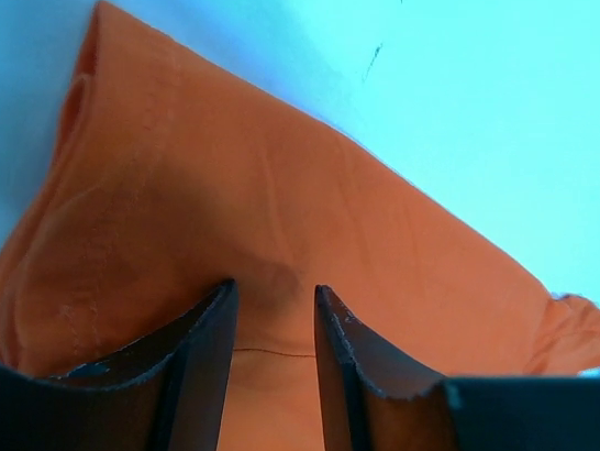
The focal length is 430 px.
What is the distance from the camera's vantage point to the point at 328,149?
0.504 feet

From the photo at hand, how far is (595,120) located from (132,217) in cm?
31.7

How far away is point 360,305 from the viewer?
200 mm

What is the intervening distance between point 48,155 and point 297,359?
121 mm

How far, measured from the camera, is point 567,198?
324 mm

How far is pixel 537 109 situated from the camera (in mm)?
244

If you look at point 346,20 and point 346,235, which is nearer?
point 346,20

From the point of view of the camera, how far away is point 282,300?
16.2 cm

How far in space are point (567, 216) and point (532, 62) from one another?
16.7 centimetres

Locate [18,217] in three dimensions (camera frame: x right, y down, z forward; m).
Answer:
(-0.069, -0.002, 0.103)

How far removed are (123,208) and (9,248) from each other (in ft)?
0.092

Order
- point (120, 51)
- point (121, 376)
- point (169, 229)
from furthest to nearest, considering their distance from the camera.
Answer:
1. point (169, 229)
2. point (120, 51)
3. point (121, 376)

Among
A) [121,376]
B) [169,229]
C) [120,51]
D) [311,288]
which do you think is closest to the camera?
[121,376]

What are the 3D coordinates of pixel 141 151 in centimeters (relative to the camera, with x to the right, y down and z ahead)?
(-4.1, -1.9, 10.9)

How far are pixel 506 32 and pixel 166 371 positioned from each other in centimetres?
20.5

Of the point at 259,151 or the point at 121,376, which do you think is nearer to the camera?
the point at 121,376

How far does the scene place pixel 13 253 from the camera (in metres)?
0.101

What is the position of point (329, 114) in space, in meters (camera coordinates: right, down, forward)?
(0.010, -0.039, 0.153)

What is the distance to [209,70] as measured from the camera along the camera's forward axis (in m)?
0.116

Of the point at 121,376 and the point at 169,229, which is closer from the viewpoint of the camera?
the point at 121,376

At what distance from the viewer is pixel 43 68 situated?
0.314ft

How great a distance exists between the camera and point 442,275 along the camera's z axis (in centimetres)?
24.0

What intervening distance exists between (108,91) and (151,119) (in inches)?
0.47
